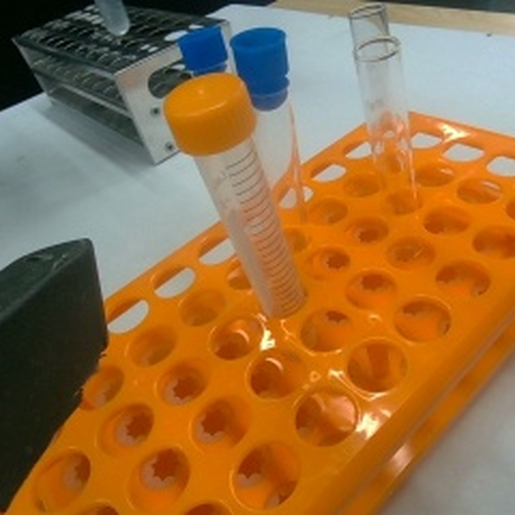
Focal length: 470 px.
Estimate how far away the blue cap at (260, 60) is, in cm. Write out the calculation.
Actual size ≈ 2.2 cm
Endpoints: (256, 28), (266, 107)
Size in the image = √((266 - 256)² + (107 - 28)²) = 80 px
Distance = focal length · actual size / size in the image = 470 · 2.2 / 80 = 12.9 cm
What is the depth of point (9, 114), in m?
0.513
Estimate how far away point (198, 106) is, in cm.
10.8
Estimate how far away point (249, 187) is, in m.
0.126
